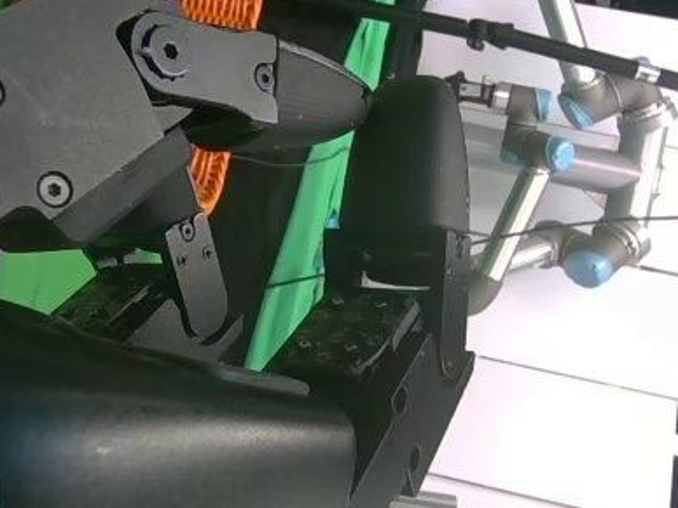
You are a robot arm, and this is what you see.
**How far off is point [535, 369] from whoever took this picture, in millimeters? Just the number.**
1979

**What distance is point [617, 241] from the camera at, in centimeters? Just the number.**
166.0

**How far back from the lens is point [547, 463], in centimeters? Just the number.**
189.5

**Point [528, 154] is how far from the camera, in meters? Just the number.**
1.519

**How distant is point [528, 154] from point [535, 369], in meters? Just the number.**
0.744

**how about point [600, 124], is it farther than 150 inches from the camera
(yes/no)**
no

